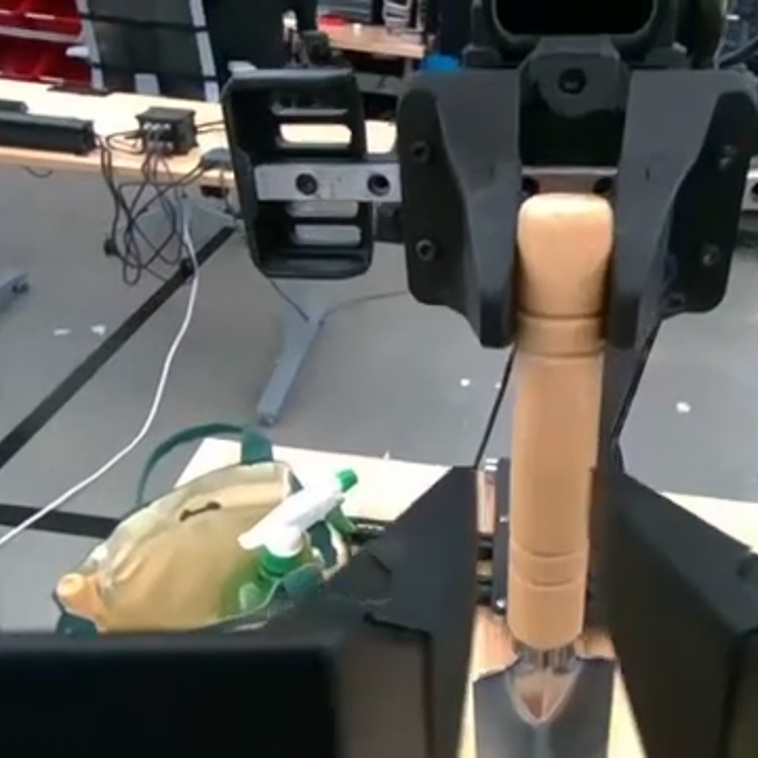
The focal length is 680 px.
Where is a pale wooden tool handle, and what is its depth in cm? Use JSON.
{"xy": [565, 222], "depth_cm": 11.8}
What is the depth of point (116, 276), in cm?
288.4
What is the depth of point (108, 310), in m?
2.65
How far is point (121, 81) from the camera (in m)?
2.76
